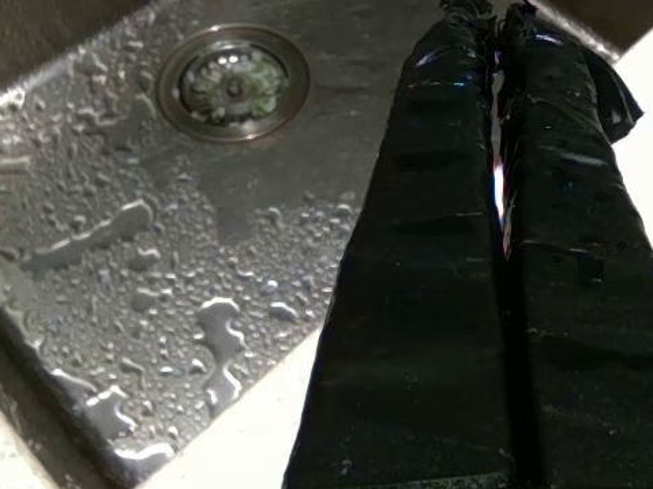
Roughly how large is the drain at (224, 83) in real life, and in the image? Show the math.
Actual span ≈ 11.3 cm
Edges: (158, 83), (308, 83)
Span in pixels = 308 − 158 = 150 px
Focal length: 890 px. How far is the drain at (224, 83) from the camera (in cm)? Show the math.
Distance = focal length × actual span / span in pixels = 890 × 11.3 / 150 = 67.0 cm
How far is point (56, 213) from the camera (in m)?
0.596
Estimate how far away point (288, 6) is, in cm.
72.7
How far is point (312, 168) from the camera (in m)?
0.630
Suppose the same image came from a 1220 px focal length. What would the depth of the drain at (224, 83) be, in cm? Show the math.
Distance = focal length × actual span / span in pixels = 1220 × 11.3 / 150 = 91.9 cm
